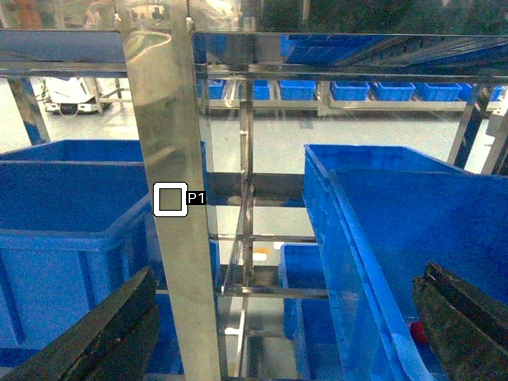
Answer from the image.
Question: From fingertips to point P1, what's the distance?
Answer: Roughly 13.3cm.

